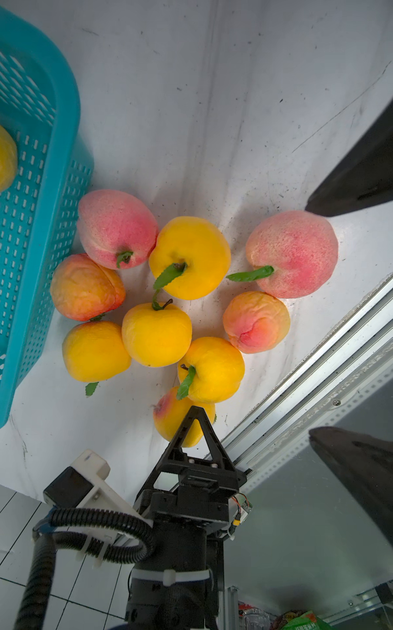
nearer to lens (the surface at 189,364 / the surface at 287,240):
The surface at 287,240.
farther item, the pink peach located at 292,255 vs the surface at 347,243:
The surface at 347,243.
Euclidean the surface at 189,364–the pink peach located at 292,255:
0.152 meters.
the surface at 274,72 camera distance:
0.199 meters.
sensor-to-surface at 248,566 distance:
0.501 meters.
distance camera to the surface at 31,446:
0.417 meters.
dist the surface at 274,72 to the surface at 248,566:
0.839 meters.
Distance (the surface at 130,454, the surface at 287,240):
0.418 meters.
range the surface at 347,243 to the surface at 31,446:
0.578 meters.
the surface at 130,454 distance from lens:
0.400 meters.
